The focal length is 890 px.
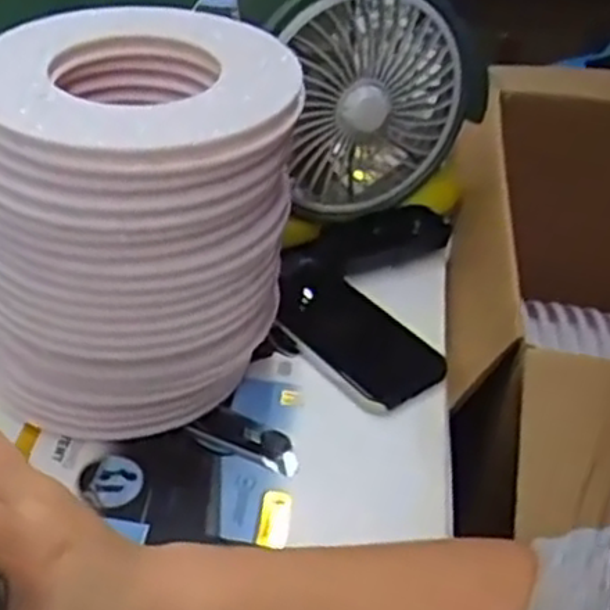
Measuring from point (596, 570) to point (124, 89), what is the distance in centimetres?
39.1

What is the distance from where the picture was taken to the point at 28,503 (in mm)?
344

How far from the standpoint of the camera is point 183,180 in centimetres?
46.6

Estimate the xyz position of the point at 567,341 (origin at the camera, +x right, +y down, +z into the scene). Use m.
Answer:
(0.290, 0.040, 1.016)

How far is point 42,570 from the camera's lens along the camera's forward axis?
337mm

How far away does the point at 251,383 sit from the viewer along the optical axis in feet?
2.093

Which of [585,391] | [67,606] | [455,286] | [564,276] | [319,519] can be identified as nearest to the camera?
[67,606]

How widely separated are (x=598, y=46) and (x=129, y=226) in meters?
2.329

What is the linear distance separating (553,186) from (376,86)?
274 millimetres

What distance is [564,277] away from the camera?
96.6cm

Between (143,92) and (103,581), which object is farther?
(143,92)

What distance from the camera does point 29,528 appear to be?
0.333 m

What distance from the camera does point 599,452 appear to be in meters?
0.615

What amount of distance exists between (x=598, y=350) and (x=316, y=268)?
1.348 ft

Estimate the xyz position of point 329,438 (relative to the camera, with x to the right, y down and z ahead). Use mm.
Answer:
(15, 88, 592)

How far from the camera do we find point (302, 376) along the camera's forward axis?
639 mm

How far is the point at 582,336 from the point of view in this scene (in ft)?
3.310

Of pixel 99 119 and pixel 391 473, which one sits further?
pixel 391 473

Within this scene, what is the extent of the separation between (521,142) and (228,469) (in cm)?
47.3

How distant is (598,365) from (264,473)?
0.226 meters

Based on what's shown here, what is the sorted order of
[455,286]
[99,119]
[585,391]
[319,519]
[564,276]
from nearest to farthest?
[99,119], [319,519], [585,391], [455,286], [564,276]

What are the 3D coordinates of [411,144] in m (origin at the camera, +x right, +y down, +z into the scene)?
(0.092, -0.140, 0.783)

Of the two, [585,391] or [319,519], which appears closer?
[319,519]
